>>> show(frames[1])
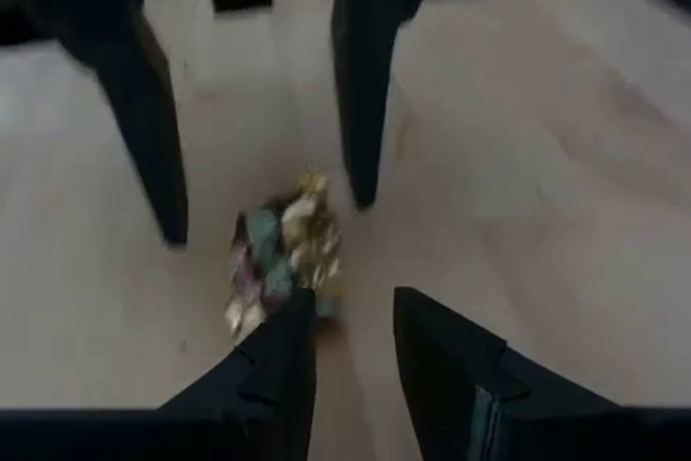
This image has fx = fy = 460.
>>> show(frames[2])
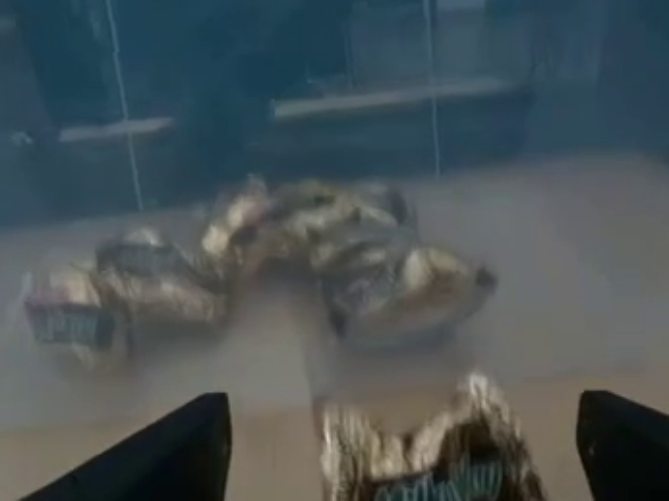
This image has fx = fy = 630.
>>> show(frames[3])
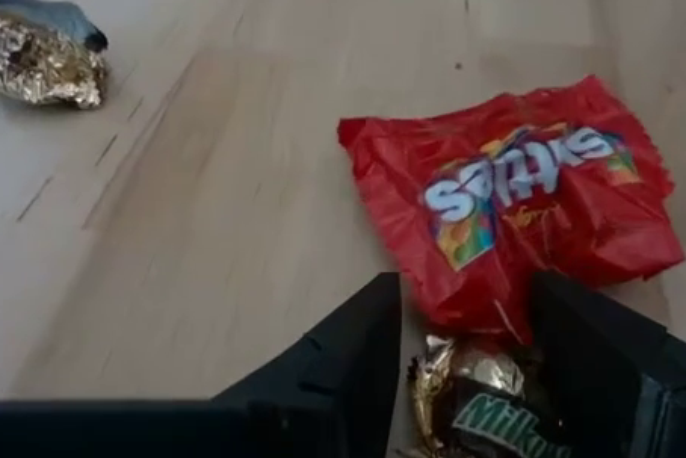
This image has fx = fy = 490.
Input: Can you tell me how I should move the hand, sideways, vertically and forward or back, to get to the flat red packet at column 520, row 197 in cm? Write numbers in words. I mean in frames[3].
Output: One centimetre right / two centimetres up / zero centimetres back.
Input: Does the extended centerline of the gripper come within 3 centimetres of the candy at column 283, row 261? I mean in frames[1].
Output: Yes.
